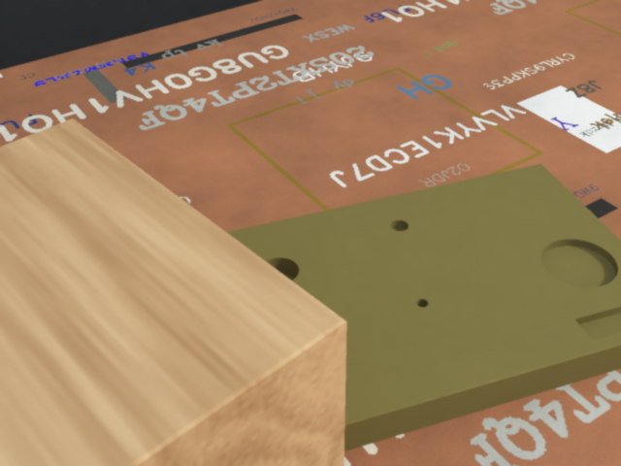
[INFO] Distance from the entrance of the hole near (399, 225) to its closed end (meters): 0.004
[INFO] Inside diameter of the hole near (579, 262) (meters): 0.031
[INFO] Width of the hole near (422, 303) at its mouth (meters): 0.005
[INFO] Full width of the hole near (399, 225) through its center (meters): 0.008
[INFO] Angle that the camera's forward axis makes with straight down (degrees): 51
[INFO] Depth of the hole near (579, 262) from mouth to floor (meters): 0.004
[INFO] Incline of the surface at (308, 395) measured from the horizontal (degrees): 90
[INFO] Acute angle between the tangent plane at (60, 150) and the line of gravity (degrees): 90
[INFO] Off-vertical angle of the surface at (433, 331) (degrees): 90
